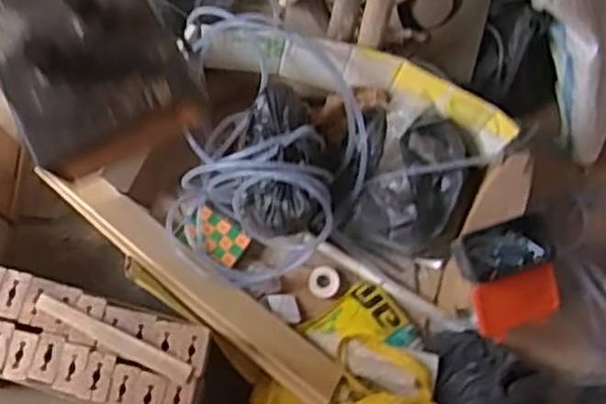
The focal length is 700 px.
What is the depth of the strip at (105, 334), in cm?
98.0
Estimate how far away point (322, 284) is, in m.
1.220
